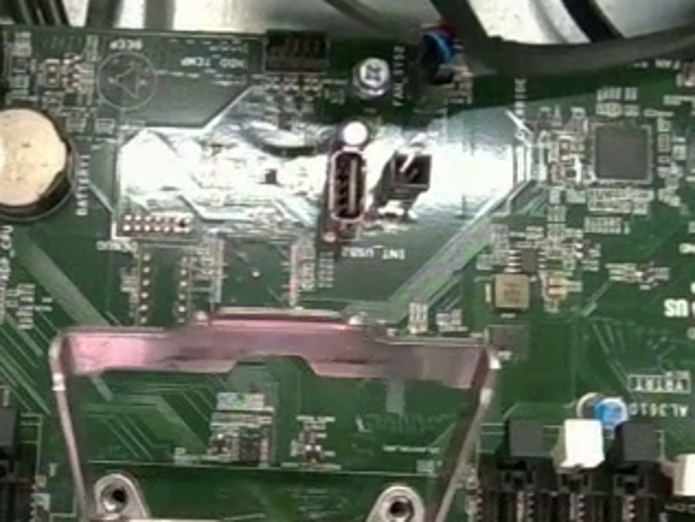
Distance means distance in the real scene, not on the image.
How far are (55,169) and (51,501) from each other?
0.214ft

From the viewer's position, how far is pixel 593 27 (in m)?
0.201

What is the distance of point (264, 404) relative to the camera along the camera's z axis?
17.0 centimetres

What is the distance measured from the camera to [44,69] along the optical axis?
0.178 metres

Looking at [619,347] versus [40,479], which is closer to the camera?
[40,479]

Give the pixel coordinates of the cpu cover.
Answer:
[277, 354]

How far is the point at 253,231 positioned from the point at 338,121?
29 millimetres

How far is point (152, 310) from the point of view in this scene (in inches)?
6.74

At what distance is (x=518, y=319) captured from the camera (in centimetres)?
18.0

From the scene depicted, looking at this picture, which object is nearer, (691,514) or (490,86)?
(691,514)

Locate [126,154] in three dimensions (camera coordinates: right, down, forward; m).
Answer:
(-0.045, -0.022, 0.177)

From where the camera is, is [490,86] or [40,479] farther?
[490,86]

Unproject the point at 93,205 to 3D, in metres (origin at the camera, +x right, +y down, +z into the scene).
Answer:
(-0.052, -0.011, 0.174)

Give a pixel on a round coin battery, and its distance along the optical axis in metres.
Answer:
[9,159], 0.168 metres

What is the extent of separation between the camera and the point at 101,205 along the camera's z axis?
0.174 m

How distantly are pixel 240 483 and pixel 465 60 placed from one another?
0.323ft

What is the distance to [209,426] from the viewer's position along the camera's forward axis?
168 mm

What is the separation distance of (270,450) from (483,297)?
0.053m

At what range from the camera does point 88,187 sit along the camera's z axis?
174mm
